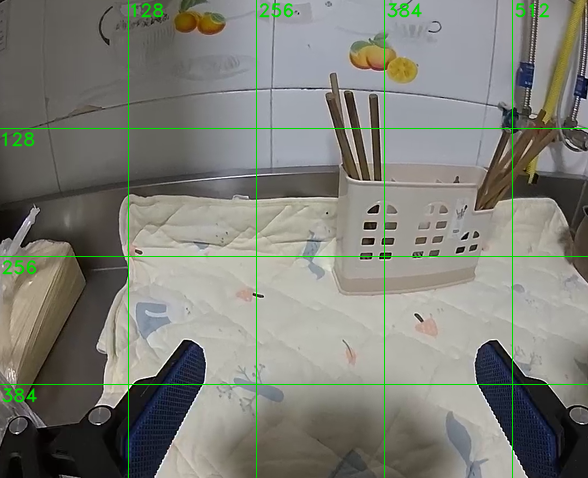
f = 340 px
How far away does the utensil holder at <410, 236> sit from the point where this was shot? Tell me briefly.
Depth: 35.6 cm.
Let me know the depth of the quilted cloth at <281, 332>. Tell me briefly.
Close to 34.0 cm.
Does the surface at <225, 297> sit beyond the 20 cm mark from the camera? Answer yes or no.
Yes.
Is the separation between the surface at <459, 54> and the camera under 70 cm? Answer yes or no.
Yes.
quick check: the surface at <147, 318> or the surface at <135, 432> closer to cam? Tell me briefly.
That would be the surface at <135, 432>.
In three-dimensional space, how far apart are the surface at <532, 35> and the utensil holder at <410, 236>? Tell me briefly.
Estimated: 38.1 cm.
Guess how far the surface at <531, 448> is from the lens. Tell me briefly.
5.6 cm.
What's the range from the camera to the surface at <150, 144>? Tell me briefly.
About 41.3 cm from the camera.
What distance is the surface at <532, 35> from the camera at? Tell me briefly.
34.1 cm from the camera.
